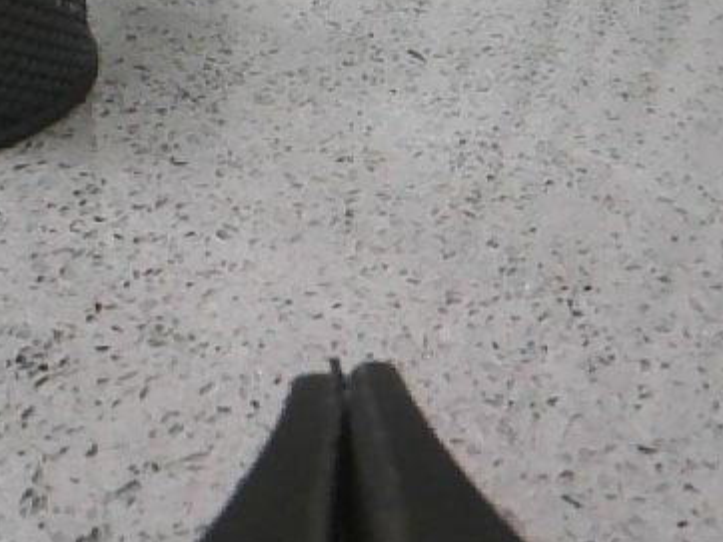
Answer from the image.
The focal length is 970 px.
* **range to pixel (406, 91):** 250 millimeters
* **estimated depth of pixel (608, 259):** 209 millimeters
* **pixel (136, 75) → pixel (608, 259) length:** 123 millimeters
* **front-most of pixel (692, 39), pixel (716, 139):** pixel (716, 139)
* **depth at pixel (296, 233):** 205 millimeters
